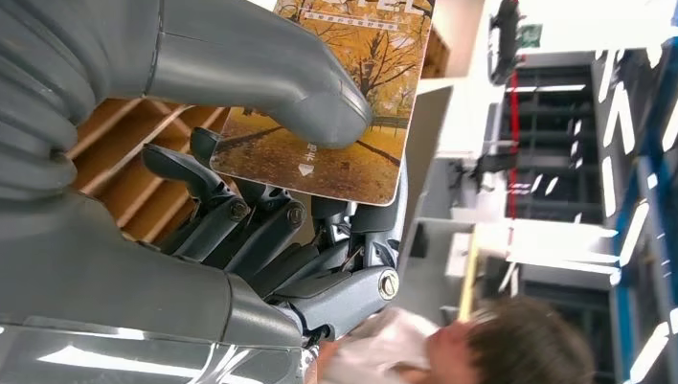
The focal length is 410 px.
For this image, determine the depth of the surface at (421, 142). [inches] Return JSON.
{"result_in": 22.6}
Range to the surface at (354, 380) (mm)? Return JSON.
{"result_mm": 742}
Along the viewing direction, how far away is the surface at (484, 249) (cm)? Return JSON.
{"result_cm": 319.7}
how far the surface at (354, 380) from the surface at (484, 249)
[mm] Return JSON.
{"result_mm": 2699}
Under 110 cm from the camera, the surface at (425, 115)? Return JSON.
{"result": true}
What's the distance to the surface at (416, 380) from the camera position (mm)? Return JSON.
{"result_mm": 699}
